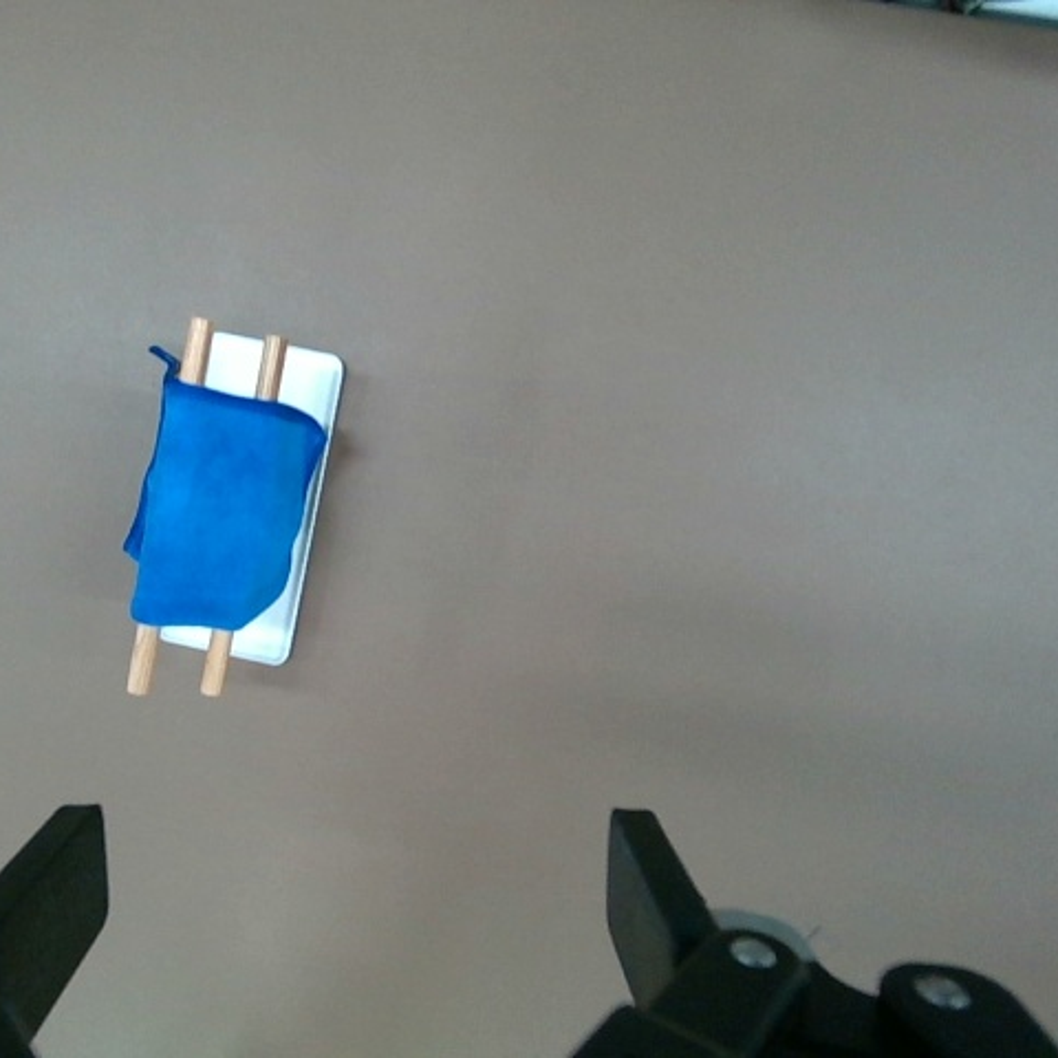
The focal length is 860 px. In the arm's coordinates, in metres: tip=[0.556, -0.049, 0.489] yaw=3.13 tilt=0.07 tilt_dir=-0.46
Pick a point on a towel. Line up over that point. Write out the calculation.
Towel: at (217, 510)
Where the gripper would land: (440, 582)
Offset right in the image ≈ -0.135 m
Offset up in the image ≈ 0.061 m
Image right, in the arm's axes = (cos(yaw), sin(yaw)) = (cos(3.13), sin(3.13)) = (-1.000, 0.012)
Image up, in the arm's axes = (-sin(yaw), cos(yaw)) = (-0.012, -1.000)
Move = offset right × image right + offset up × image up = -0.135 × (-1.000, 0.012) + 0.061 × (-0.012, -1.000) = (0.134, -0.063) m
Target = tip + move = (0.556, -0.049) + (0.134, -0.063) = (0.690, -0.112) m
Distance to move = √(0.134² + (-0.063)²) = 0.148 m
Lined up before the move (within 0.02 m)? 0.148 ≥ 0.02, so no
